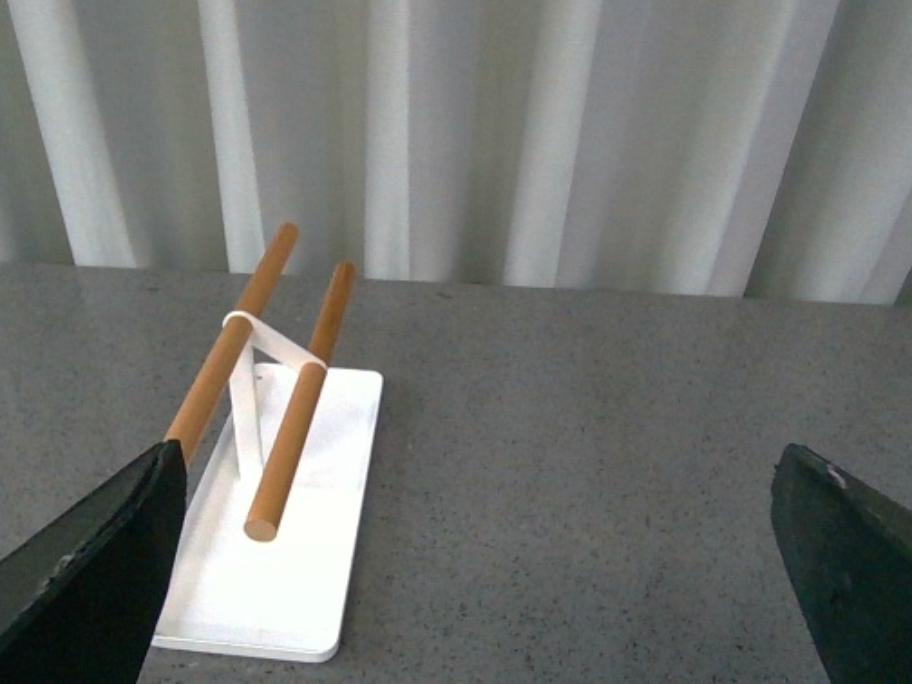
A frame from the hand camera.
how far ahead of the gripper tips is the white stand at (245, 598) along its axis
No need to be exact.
19 centimeters
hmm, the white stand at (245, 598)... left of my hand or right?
left
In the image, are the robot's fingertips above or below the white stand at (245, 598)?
above
